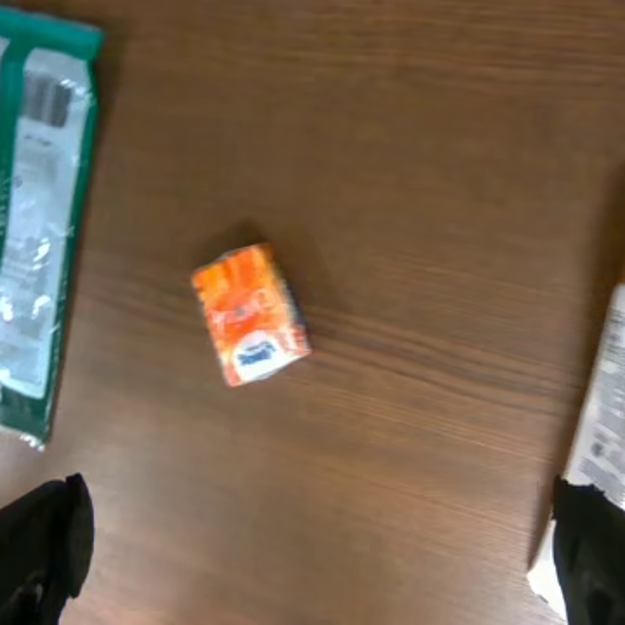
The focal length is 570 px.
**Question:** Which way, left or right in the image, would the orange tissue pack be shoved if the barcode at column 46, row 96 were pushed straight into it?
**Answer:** right

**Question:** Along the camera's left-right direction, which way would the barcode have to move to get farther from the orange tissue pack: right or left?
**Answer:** left

